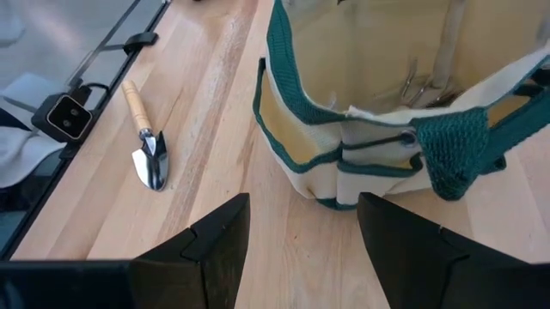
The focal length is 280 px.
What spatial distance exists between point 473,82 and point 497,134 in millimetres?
164

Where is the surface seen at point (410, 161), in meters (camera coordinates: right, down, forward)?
(0.070, 0.003, 0.144)

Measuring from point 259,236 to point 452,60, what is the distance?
23.6 centimetres

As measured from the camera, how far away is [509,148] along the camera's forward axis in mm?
122

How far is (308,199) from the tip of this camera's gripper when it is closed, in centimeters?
13.9

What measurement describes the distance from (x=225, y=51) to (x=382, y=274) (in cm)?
37.7

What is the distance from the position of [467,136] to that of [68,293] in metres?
0.12

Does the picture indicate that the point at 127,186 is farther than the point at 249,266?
Yes

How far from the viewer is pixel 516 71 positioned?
108 millimetres

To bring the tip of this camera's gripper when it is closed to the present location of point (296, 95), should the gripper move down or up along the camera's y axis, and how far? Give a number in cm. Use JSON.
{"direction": "up", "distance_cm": 4.5}

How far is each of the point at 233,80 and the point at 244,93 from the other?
33mm

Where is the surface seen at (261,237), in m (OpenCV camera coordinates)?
(-0.012, 0.069, 0.237)

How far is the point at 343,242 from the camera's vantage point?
220 mm

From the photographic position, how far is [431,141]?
0.10 metres

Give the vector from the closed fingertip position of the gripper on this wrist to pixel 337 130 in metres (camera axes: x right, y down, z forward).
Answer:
(0.018, -0.030, 0.022)

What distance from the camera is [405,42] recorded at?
249 mm

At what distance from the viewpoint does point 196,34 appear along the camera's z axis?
17.33 inches

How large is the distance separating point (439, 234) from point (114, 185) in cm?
32.1

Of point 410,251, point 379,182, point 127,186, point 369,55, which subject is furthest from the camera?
point 127,186

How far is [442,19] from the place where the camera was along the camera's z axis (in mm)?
232

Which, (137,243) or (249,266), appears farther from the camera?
(137,243)

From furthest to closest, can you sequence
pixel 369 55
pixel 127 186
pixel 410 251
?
pixel 127 186 → pixel 369 55 → pixel 410 251

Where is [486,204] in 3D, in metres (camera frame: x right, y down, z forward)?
(0.162, 0.038, 0.212)

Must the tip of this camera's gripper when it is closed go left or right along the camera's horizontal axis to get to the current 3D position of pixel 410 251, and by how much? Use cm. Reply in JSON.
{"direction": "right", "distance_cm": 2.4}

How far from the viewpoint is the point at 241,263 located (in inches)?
3.61

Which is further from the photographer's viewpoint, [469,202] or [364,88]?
[364,88]

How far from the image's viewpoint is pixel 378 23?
23.4cm
